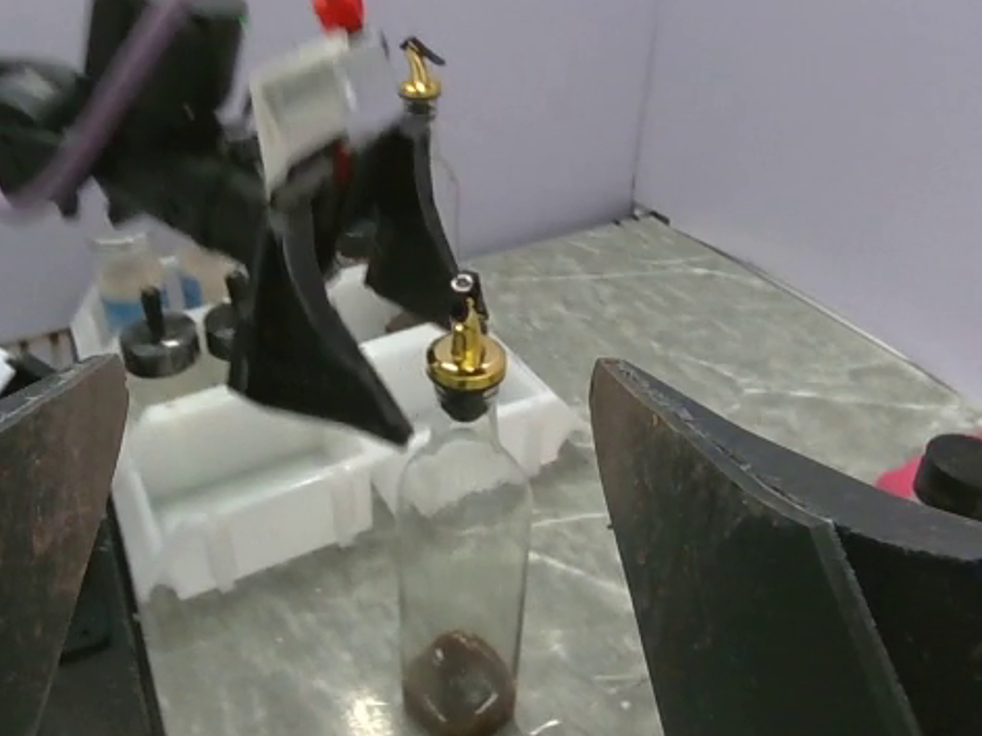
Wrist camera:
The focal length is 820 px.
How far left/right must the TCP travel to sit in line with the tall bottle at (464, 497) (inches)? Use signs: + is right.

1.6

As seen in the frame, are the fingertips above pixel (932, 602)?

yes

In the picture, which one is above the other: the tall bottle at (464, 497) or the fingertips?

the fingertips

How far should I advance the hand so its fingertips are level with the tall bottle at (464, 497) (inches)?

3.1

